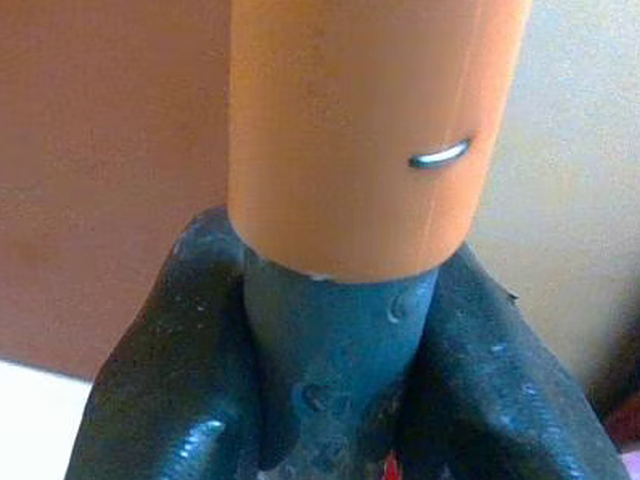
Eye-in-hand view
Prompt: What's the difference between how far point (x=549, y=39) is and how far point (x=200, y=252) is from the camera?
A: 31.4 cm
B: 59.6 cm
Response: B

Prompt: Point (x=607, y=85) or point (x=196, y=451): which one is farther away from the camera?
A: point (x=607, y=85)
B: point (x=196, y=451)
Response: A

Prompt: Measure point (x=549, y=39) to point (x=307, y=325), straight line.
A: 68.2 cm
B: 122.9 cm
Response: A

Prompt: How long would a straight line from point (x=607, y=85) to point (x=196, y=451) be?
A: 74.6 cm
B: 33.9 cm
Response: A

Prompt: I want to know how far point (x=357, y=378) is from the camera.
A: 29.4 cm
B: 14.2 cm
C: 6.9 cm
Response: C

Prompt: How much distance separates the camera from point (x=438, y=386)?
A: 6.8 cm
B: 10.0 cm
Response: A

